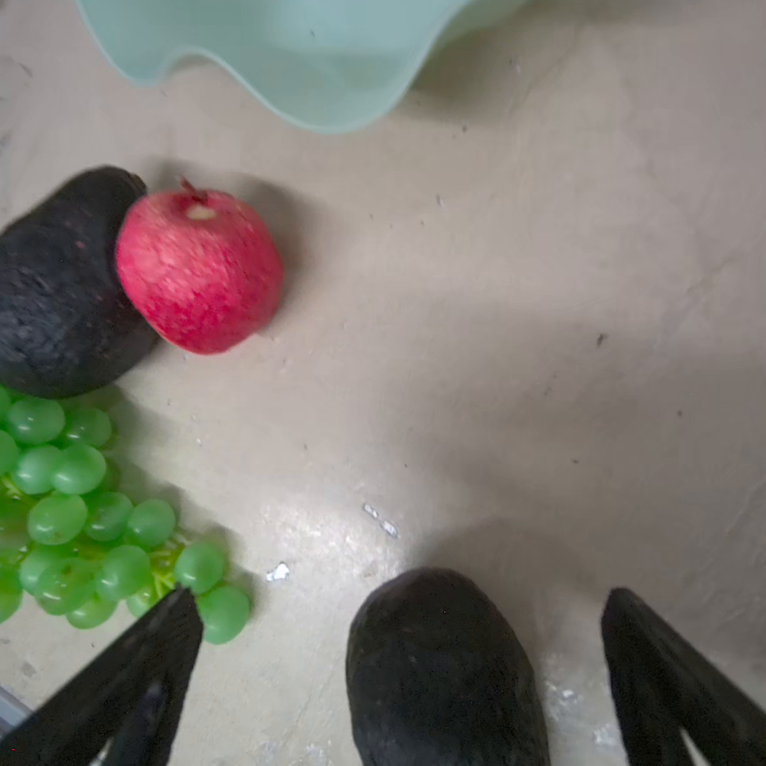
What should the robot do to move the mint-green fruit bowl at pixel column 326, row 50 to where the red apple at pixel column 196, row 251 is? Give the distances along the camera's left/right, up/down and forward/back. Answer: left 4 centimeters / down 9 centimeters / back 4 centimeters
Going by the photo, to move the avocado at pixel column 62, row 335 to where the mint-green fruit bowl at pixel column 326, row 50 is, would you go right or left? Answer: right
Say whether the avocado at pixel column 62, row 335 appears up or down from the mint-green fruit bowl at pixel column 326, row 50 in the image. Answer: down
